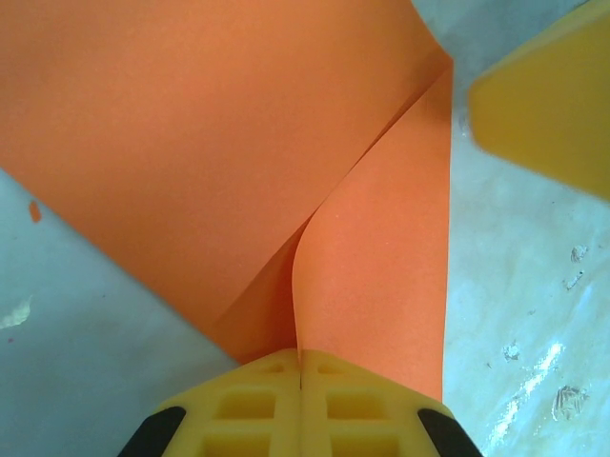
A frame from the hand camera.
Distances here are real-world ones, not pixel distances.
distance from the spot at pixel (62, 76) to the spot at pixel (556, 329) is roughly 16.8 cm
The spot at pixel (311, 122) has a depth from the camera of 9.0 cm.
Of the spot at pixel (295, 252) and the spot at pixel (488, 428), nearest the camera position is the spot at pixel (295, 252).
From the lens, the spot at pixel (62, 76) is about 7.0 cm away.
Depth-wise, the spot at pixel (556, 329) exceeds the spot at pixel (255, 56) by 5.4 cm.
